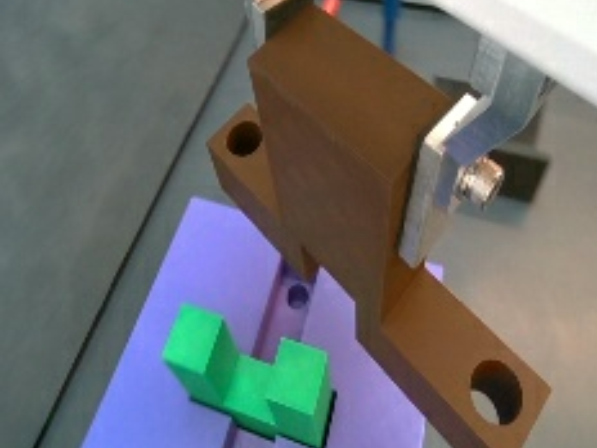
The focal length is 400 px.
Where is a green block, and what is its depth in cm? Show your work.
Position in the image: (299, 395)
Edge pixels: (290, 435), (312, 348)
Span in pixels = √((312 - 290)² + (435 - 348)²) = 90 px
Physical span ≈ 5.4 cm
Distance = focal length × physical span / span in pixels = 400 × 5.4 / 90 = 24.0 cm
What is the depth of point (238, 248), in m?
0.348
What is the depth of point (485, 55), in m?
0.096
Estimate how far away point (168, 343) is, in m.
0.253
